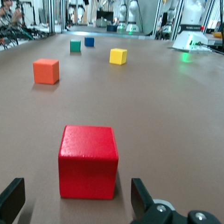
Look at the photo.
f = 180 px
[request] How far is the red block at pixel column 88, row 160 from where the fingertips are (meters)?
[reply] ~0.034 meters
